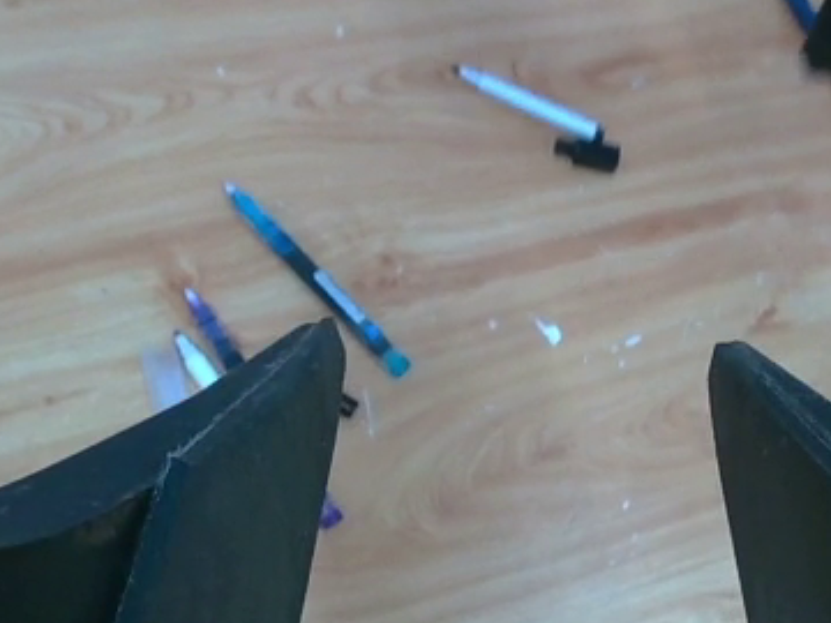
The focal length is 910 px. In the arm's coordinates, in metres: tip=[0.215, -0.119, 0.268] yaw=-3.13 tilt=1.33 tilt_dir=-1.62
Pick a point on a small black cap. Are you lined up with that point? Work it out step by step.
Small black cap: pixel (592, 153)
Going straight down, the gripper lands at: (377, 546)
Error right in the picture ≈ 0.090 m
Error up in the picture ≈ 0.197 m
Picture right, in the arm's axes = (cos(yaw), sin(yaw)) = (cos(-3.13), sin(-3.13)) = (-1.000, -0.012)
Picture up, in the arm's axes = (-sin(yaw), cos(yaw)) = (0.012, -1.000)
Move = error right × picture right + error up × picture up = 0.090 × (-1.000, -0.012) + 0.197 × (0.012, -1.000) = (-0.088, -0.198) m
Target = tip + move = (0.215, -0.119) + (-0.088, -0.198) = (0.127, -0.317) m
Length of the move = √((-0.088)² + (-0.198)²) = 0.217 m
Lined up (within 0.02 m)? 0.217 ≥ 0.02, so no
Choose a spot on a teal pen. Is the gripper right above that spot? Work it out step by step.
Teal pen: pixel (248, 208)
Going straight down, the gripper lands at: (377, 546)
Error right in the picture ≈ -0.073 m
Error up in the picture ≈ 0.143 m
Picture right, in the arm's axes = (cos(yaw), sin(yaw)) = (cos(-3.13), sin(-3.13)) = (-1.000, -0.012)
Picture up, in the arm's axes = (-sin(yaw), cos(yaw)) = (0.012, -1.000)
Move = error right × picture right + error up × picture up = -0.073 × (-1.000, -0.012) + 0.143 × (0.012, -1.000) = (0.075, -0.142) m
Target = tip + move = (0.215, -0.119) + (0.075, -0.142) = (0.290, -0.261) m
Length of the move = √(0.075² + (-0.142)²) = 0.161 m
Lined up (within 0.02 m)? 0.161 ≥ 0.02, so no
